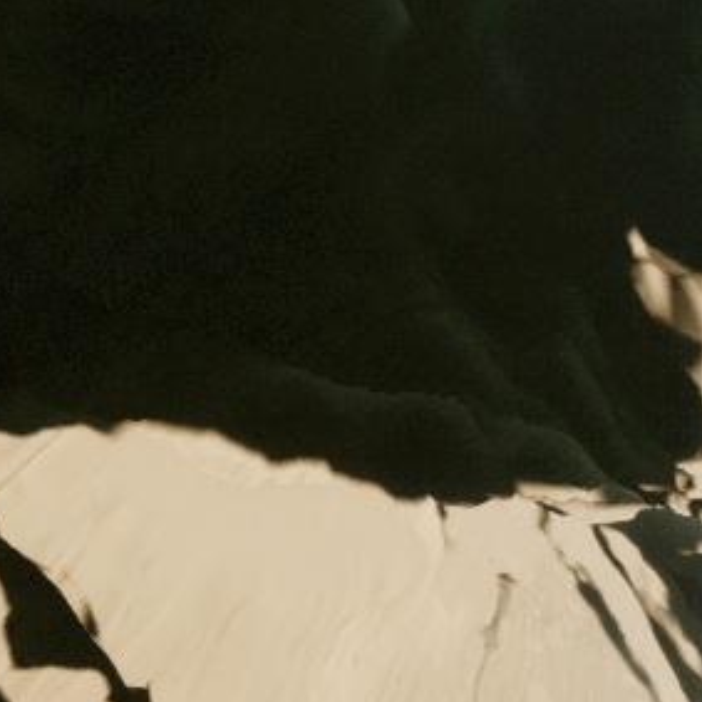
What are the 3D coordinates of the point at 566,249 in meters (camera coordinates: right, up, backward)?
(3.13, 1.49, -11.06)

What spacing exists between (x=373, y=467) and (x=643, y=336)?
22.5 m

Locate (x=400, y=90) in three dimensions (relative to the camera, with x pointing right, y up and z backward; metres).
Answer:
(0.88, 4.57, -13.39)

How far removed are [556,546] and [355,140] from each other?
104ft

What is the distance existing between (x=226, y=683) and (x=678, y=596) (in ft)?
98.4

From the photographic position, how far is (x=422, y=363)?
728 inches

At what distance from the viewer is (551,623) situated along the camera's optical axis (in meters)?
38.0

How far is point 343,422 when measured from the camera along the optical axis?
27.2m

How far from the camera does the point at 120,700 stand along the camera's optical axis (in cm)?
2214

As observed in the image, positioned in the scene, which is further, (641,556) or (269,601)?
(641,556)

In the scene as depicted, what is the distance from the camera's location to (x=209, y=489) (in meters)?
25.5

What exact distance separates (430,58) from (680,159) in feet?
15.3

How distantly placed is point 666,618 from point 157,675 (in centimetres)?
3089

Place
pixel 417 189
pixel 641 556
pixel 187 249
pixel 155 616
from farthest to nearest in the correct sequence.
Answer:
pixel 641 556 > pixel 155 616 > pixel 187 249 > pixel 417 189

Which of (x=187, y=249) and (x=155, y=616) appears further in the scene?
(x=155, y=616)

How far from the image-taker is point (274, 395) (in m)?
25.4

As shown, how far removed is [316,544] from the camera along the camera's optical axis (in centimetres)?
2805

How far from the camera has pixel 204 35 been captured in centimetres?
1544

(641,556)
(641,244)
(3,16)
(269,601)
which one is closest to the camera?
(641,244)

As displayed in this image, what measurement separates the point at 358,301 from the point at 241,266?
242 cm

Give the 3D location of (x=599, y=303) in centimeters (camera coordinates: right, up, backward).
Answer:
(357, 69, -1098)

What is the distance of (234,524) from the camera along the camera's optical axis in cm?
2557

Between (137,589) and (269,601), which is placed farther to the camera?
(269,601)
